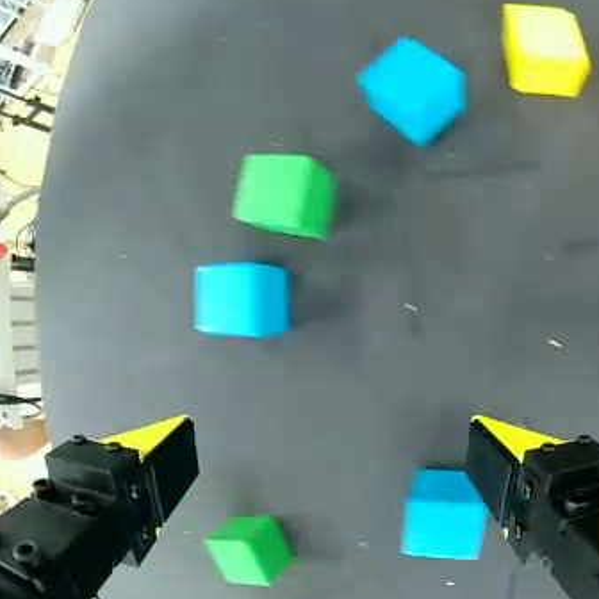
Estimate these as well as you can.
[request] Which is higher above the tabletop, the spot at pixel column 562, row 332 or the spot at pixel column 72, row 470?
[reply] spot at pixel column 72, row 470
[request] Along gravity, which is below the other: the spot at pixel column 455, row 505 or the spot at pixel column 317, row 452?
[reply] spot at pixel column 317, row 452
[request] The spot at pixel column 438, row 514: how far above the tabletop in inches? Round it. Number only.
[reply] 1
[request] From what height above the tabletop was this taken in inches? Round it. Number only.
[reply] 6
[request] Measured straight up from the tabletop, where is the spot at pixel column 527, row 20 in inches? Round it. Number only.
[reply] 1
